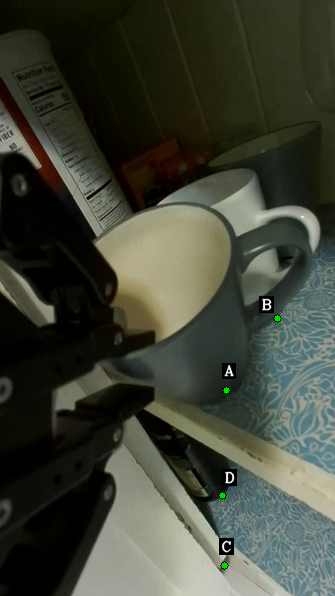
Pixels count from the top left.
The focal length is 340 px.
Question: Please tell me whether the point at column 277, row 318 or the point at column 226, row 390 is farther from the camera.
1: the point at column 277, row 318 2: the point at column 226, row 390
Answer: 1: the point at column 277, row 318

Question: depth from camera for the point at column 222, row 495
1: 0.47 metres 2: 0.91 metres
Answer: 1: 0.47 metres

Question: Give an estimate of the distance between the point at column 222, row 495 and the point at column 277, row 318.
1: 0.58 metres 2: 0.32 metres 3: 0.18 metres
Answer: 2: 0.32 metres

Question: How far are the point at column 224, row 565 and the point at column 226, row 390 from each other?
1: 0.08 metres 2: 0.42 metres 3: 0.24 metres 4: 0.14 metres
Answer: 2: 0.42 metres

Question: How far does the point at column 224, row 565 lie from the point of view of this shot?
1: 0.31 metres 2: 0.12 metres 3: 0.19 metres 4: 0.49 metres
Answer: 4: 0.49 metres

